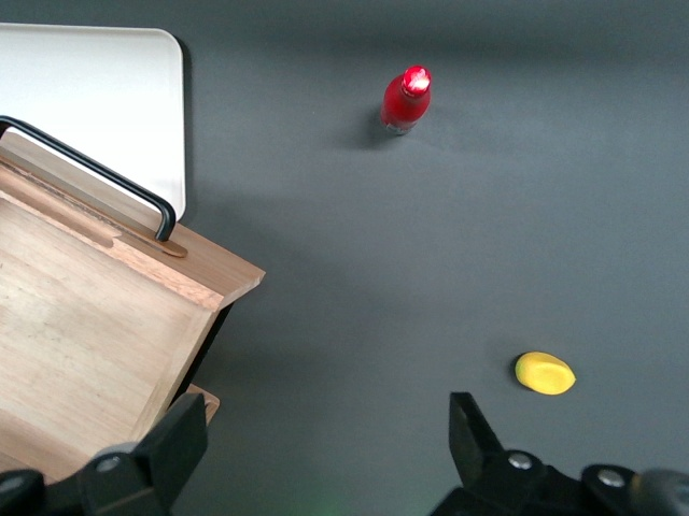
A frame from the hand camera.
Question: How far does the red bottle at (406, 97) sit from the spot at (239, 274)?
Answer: Approx. 24.7 centimeters.

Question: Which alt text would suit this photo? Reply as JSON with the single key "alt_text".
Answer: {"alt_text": "View from a gripper of a wooden box with a black handle, a white panel, a red bottle and a yellow lemon-like object on a grey surface"}

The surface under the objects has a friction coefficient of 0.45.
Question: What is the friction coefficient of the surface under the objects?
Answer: The surface's friction coefficient is 0.45.

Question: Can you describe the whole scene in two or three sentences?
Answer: A wooden box-like piece with a black handle sits on the left of a plain grey surface, next to a white panel or tray with rounded corners. A small red bottle stands near the top, and a yellow, lemon-like object lies at the lower right. Black gripper parts reach in from the bottom edge.

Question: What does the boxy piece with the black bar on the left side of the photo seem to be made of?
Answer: Light-coloured wood

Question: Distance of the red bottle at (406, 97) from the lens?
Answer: Approx. 42.7 centimeters.

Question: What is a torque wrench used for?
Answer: A torque wrench is used to tighten a bolt or nut to a chosen torque.

